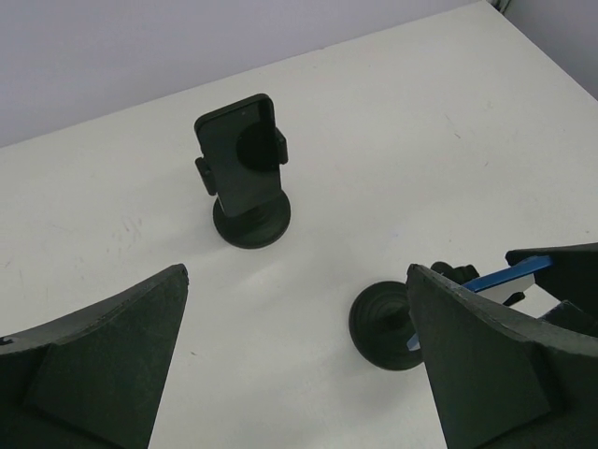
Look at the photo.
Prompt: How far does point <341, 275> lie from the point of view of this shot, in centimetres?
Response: 50.2 cm, roughly.

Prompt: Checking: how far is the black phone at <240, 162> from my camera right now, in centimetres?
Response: 35.1 cm, roughly.

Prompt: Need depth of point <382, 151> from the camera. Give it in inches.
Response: About 23.5 in.

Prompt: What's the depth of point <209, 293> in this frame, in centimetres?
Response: About 48.4 cm.

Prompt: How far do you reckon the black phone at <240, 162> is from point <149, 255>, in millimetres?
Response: Estimated: 237 mm.

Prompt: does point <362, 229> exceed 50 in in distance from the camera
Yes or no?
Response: No.

